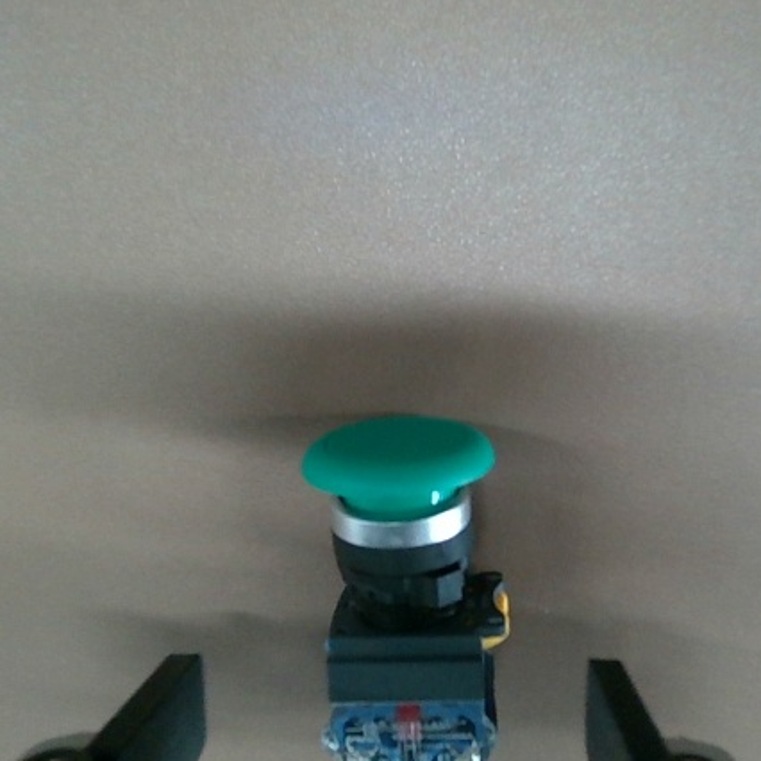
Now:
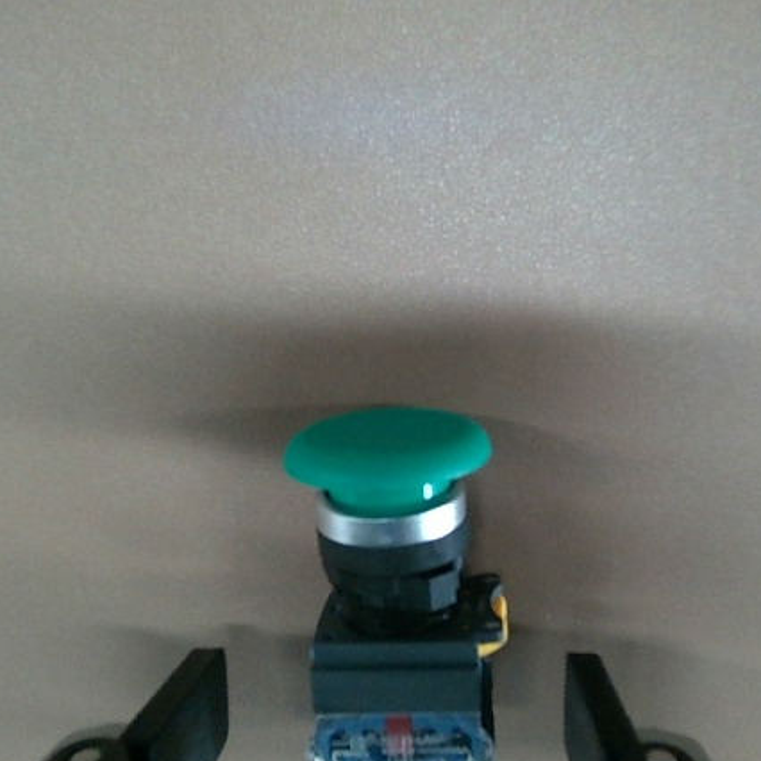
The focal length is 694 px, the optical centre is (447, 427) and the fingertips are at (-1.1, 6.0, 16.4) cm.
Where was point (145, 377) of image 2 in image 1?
[159, 375]
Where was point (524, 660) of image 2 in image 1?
[522, 646]
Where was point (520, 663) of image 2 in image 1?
[519, 649]
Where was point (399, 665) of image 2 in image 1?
[409, 657]
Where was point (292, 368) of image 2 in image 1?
[301, 368]
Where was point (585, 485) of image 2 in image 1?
[580, 486]
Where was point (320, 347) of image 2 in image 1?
[331, 357]
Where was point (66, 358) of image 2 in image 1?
[80, 356]
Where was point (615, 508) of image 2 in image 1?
[609, 508]
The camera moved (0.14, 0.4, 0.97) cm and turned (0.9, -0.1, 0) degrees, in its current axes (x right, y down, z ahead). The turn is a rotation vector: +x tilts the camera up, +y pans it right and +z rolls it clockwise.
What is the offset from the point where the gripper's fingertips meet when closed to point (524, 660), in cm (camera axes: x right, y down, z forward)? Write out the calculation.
Match in image 1: (522, 646)
Lens distortion: small
With the camera's turn undone = (522, 646) rotated by (-0.9, 0.1, 0) degrees = (524, 658)
Disparity in y = 658 − 660 = -2 px, too small to triangulate
Depth ≈ 16.0 cm
Right of the camera = (x − centre x) × depth / focal length = (524 − 447) × 16.0 / 694 = 1.8 cm
Down from the camera = (y − centre y) × depth / focal length = (660 − 427) × 16.0 / 694 = 5.4 cm
From the fingertips = (right, down, depth) − fingertips = (1.8, 5.4, 16.0) − (-1.1, 6.0, 16.4) = (2.9, -0.6, -0.4) cm
Between the fingers? maybe
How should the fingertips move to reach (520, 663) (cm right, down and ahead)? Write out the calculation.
Match in image 1: (519, 649)
Lens distortion: small
With the camera's turn undone = (519, 649) rotated by (-0.9, 0.1, 0) degrees = (521, 661)
Disparity in y = 661 − 663 = -2 px, too small to triangulate
Depth ≈ 16.0 cm
Right of the camera = (x − centre x) × depth / focal length = (520 − 447) × 16.0 / 694 = 1.7 cm
Down from the camera = (y − centre y) × depth / focal length = (663 − 427) × 16.0 / 694 = 5.4 cm
From the fingertips = (right, down, depth) − fingertips = (1.7, 5.4, 16.0) − (-1.1, 6.0, 16.4) = (2.8, -0.6, -0.4) cm
Between the fingers? maybe
